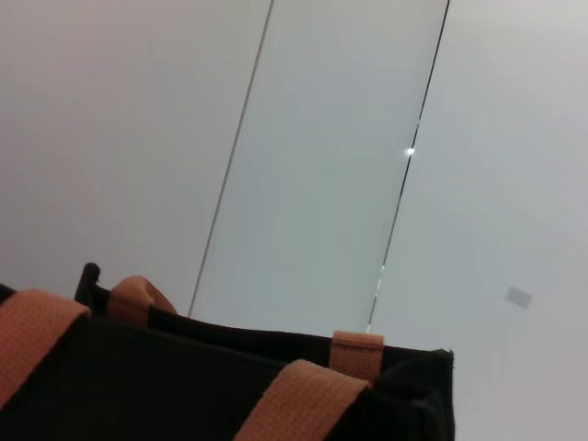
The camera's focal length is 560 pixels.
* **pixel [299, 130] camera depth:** 653 millimetres.
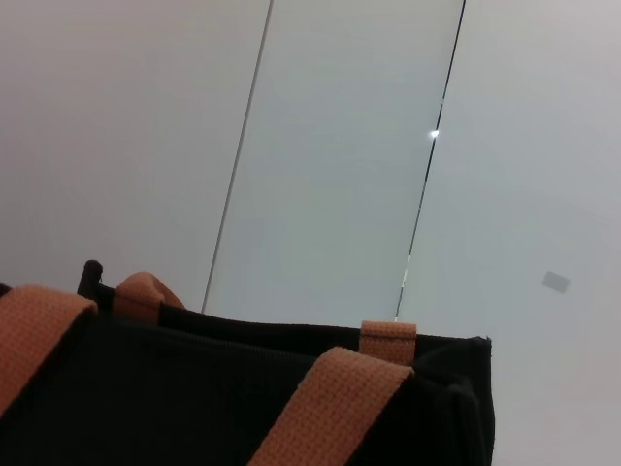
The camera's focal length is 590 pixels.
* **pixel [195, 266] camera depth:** 531 millimetres.
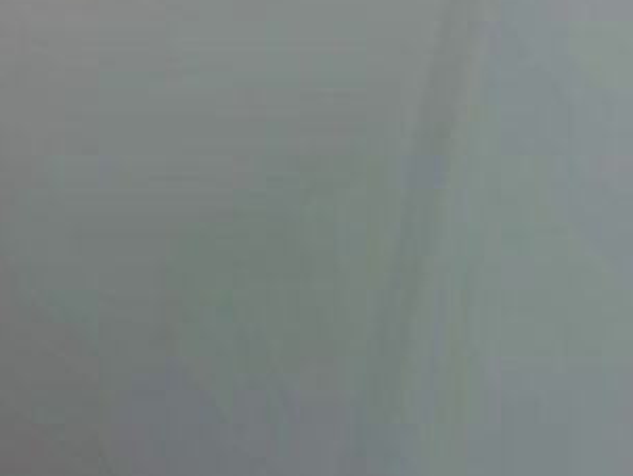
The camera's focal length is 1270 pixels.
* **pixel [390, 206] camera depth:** 702 millimetres.
